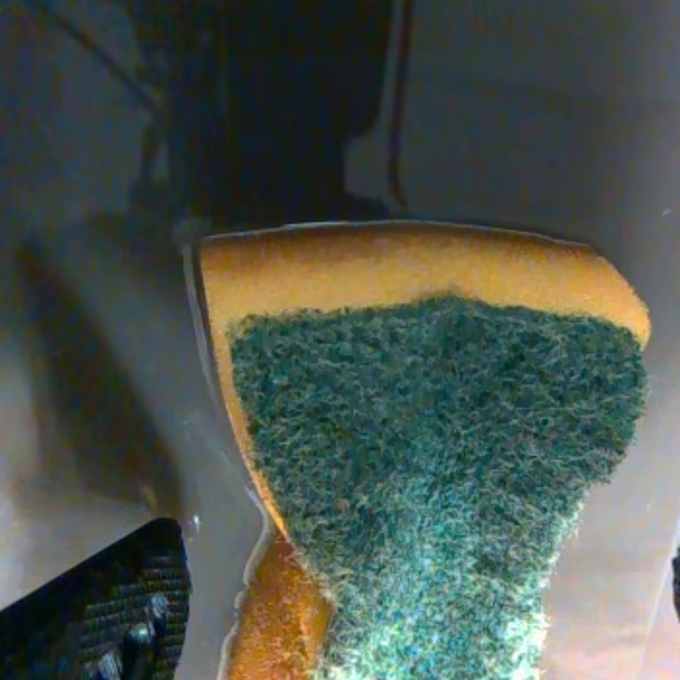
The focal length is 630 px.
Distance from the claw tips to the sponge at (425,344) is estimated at 3.8 cm.
